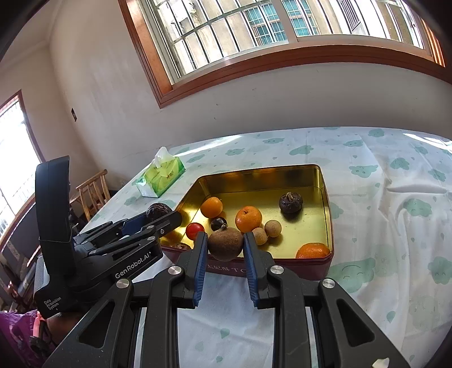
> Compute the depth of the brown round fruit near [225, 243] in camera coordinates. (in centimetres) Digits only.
10.9
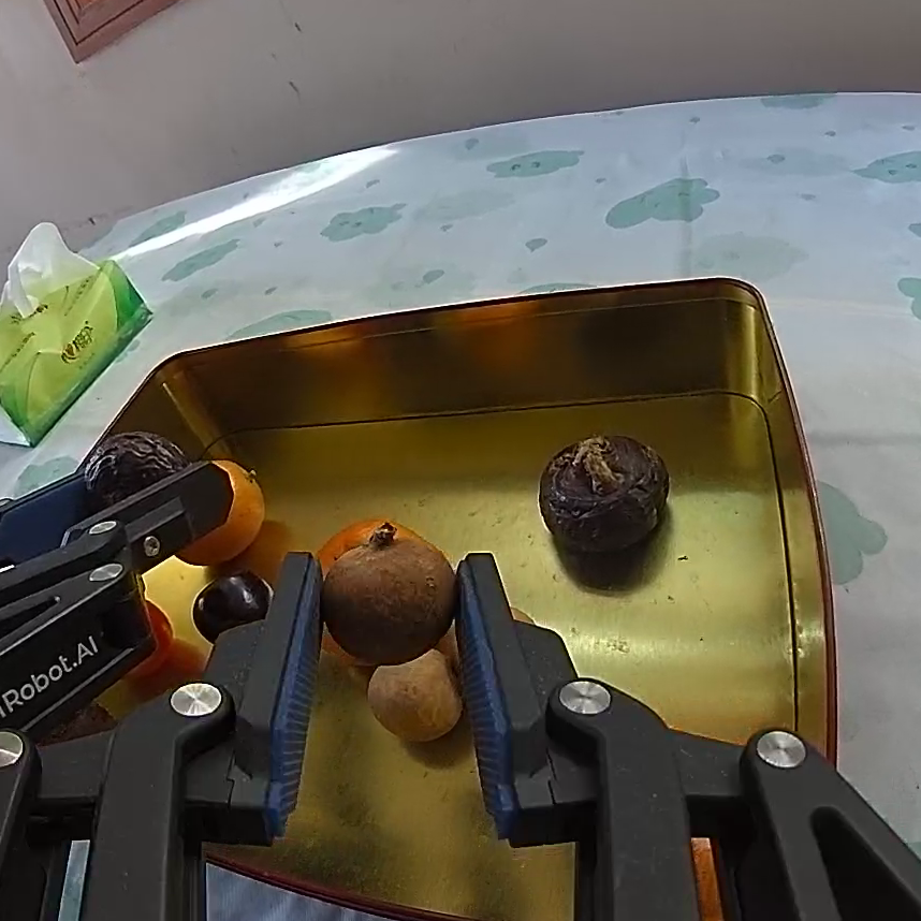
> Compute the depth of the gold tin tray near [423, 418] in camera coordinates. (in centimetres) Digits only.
25.9
